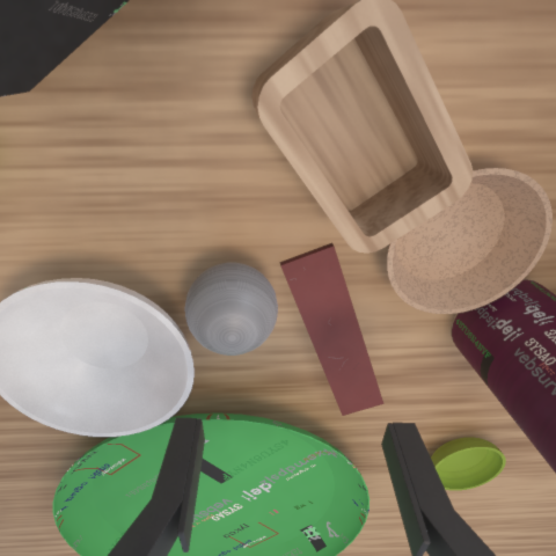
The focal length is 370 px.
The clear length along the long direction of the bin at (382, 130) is 60 millimeters.
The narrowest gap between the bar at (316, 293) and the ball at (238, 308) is 11 millimeters.
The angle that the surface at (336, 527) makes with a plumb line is 54 degrees.
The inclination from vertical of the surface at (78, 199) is 90 degrees.
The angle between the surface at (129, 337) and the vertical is 90 degrees.
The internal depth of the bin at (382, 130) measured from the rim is 28 millimeters.
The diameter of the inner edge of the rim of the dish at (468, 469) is 46 millimeters.
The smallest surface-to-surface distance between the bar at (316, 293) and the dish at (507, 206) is 22 millimeters.
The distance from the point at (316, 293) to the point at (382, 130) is 81 millimeters.
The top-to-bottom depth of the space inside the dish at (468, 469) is 11 millimeters.
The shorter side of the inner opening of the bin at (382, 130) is 35 millimeters.
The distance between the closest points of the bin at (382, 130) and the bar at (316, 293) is 12 millimeters.
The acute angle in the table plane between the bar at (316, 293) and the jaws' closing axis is 69 degrees.
